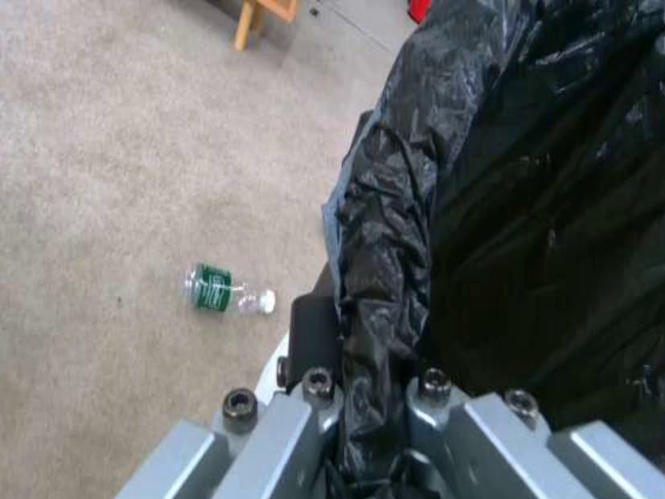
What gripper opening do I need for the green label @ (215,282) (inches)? 2.2
